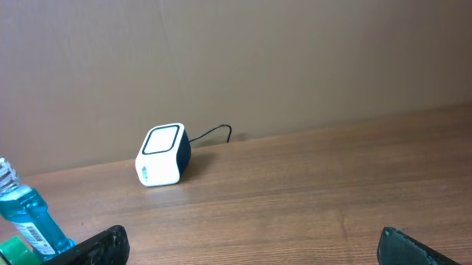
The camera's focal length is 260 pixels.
Question: Operator question: is the blue bottle on the right of the gripper? Format: JSON
Answer: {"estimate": false}

Question: How far must the fingertips go to be at the white cube-shaped scanner (millimetres)? A rough figure will do. Format: JSON
Answer: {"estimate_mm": 443}

Question: How far forward, along the gripper's axis, is the blue bottle from the tips of the jaws (millimetres)? A rough figure will do. Format: JSON
Answer: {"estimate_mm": 173}

